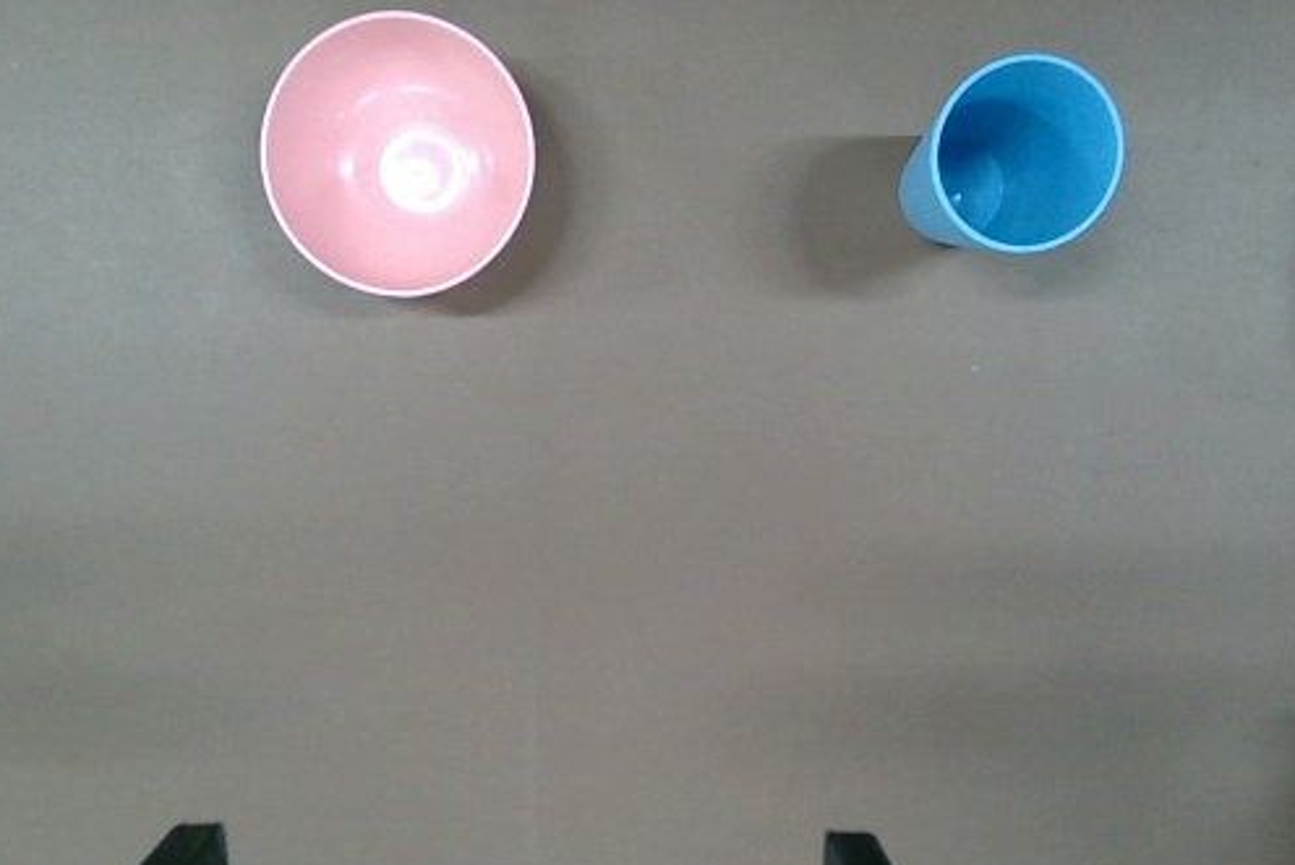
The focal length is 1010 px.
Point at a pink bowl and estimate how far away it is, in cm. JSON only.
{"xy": [395, 147], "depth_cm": 53.6}
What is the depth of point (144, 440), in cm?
57.3
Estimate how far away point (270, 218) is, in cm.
55.4
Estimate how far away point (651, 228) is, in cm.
54.7
